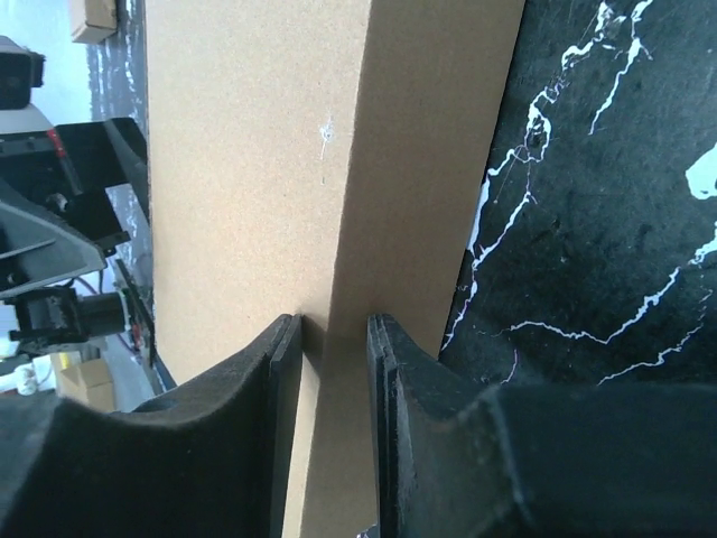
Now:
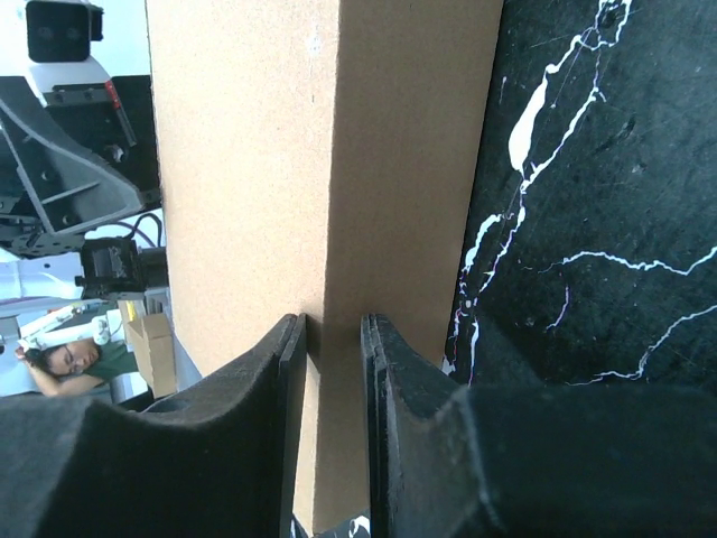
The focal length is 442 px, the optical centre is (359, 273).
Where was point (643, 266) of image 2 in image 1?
[574, 335]
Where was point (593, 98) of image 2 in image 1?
[526, 199]
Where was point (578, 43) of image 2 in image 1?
[512, 155]
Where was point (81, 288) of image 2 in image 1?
[16, 343]
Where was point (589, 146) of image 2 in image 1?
[526, 237]
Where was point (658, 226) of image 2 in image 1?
[582, 305]
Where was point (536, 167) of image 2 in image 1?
[484, 249]
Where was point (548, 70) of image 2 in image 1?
[489, 172]
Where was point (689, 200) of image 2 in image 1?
[604, 286]
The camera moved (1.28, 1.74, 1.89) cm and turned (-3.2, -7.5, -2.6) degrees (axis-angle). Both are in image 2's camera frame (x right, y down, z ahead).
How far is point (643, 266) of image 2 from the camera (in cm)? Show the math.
Match in image 1: (574, 335)
Lens distortion: small
Corrected for the turn = (574, 335) rotated by (3.2, 7.5, 2.6) degrees = (646, 325)
Disparity in y = 325 − 266 = 59 px
Pixels from centre = 325 − 273 = 52 px
Depth = (focal length × move down − pixels from centre × move ahead) ÷ disparity = (442 × 1.74 − 52 × 1.89) ÷ 59 = (769.08 − 98.28) ÷ 59 = 670.8 ÷ 59 = 11.4 cm
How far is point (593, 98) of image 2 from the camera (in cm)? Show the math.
Match in image 1: (526, 199)
Lens distortion: small
Corrected for the turn = (526, 199) rotated by (3.2, 7.5, 2.6) degrees = (602, 178)
Disparity in y = 178 − 98 = 80 px
Pixels from centre = 178 − 273 = -95 px
Depth = (focal length × move down − pixels from centre × move ahead) ÷ disparity = (442 × 1.74 − (-95) × 1.89) ÷ 80 = (769.08 − (-179.55)) ÷ 80 = 948.63 ÷ 80 = 11.9 cm
